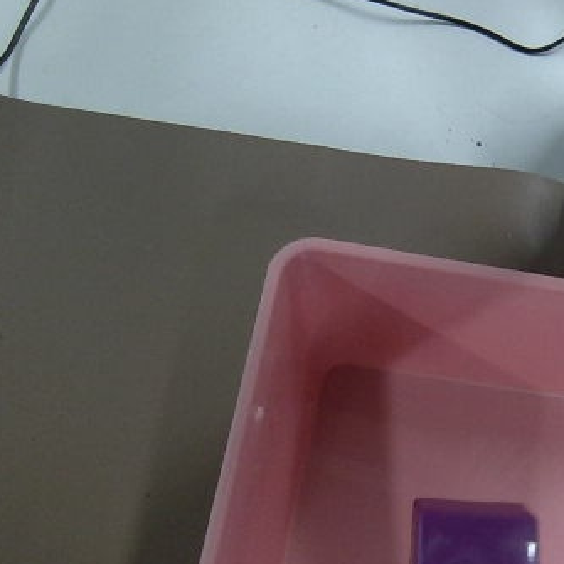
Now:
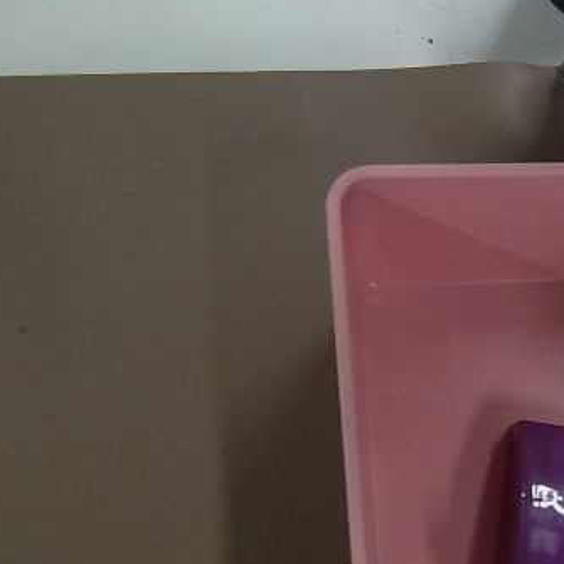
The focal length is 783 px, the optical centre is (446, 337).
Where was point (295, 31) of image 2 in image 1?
[353, 114]
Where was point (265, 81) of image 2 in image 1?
[289, 150]
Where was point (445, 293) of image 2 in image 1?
[412, 383]
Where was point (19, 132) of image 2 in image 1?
[53, 157]
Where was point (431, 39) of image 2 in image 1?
[480, 143]
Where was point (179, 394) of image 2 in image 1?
[127, 430]
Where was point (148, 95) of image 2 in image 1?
[179, 144]
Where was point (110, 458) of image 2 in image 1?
[45, 478]
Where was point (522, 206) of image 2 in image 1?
[479, 308]
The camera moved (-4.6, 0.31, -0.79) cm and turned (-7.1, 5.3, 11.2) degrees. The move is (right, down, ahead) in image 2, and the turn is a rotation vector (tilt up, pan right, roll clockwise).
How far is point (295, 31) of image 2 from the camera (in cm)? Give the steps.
In image 1: (353, 114)
Lens distortion: small
With the camera's turn undone = (353, 114) rotated by (7.1, -5.3, -11.2) degrees = (219, 32)
Parallax in x = 219 - 295 = -76 px
Pixels from centre = 219 - 446 = -227 px
Depth = (focal length * move right - pixels from centre * move ahead) / parallax = (783 * (-4.6) - (-227) * (-0.79)) / (-76) = (-3601.8 - 179.33) / (-76) = -3781.13 / (-76) = 49.8 cm
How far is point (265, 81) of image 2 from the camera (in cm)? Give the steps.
In image 1: (289, 150)
Lens distortion: small
With the camera's turn undone = (289, 150) rotated by (7.1, -5.3, -11.2) degrees = (159, 82)
Parallax in x = 159 - 265 = -106 px
Pixels from centre = 159 - 446 = -287 px
Depth = (focal length * move right - pixels from centre * move ahead) / parallax = (783 * (-4.6) - (-287) * (-0.79)) / (-106) = (-3601.8 - 226.73) / (-106) = -3828.53 / (-106) = 36.1 cm
